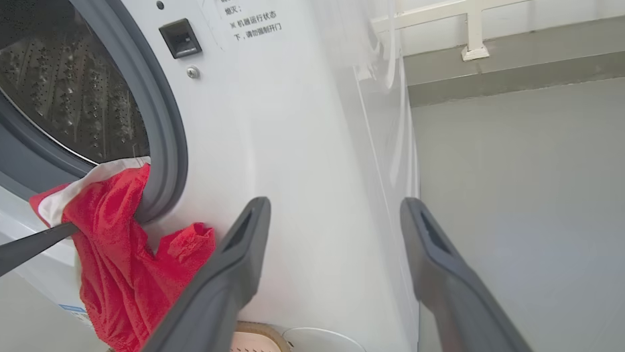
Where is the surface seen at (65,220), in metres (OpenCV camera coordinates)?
(-0.240, 0.044, 0.328)

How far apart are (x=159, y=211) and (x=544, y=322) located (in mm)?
495

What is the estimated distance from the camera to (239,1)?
16.3 cm

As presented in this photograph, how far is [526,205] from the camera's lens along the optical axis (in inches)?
23.07

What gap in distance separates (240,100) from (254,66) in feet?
0.089

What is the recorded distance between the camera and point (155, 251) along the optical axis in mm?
382

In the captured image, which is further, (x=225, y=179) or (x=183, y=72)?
(x=225, y=179)

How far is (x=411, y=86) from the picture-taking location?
92.6cm

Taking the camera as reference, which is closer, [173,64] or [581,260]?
[173,64]

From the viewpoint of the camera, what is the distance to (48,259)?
44.7 cm

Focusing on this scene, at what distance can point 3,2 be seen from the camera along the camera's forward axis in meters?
0.450

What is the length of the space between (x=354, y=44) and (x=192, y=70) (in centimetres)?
10.8

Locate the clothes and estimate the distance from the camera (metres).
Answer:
(118, 268), 0.344 metres

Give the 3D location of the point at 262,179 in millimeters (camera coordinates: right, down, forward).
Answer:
(-36, 2, 243)

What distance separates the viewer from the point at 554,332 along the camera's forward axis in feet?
1.363

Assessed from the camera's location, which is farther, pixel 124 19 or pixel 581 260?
pixel 581 260

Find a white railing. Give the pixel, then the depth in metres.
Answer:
(472, 1), 0.837 metres

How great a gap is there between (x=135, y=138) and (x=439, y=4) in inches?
32.49

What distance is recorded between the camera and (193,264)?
1.098 ft
